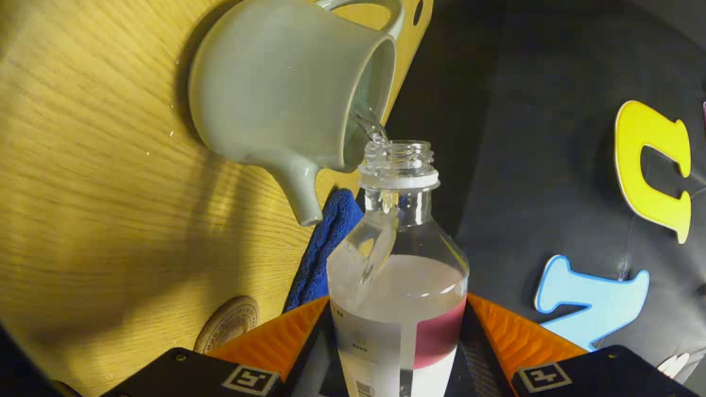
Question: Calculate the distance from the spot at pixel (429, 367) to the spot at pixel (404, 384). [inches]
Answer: 0.6in

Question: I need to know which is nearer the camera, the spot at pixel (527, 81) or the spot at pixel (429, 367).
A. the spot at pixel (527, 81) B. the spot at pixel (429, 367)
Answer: B.

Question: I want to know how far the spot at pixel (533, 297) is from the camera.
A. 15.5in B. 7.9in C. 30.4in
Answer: A.

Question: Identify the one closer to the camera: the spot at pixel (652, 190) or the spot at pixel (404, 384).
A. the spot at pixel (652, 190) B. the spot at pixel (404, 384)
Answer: B.

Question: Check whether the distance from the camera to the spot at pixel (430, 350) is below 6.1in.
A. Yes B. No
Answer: A.

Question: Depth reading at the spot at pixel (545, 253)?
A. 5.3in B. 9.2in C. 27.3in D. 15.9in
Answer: D.

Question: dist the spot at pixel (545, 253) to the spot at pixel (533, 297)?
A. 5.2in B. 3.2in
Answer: B.

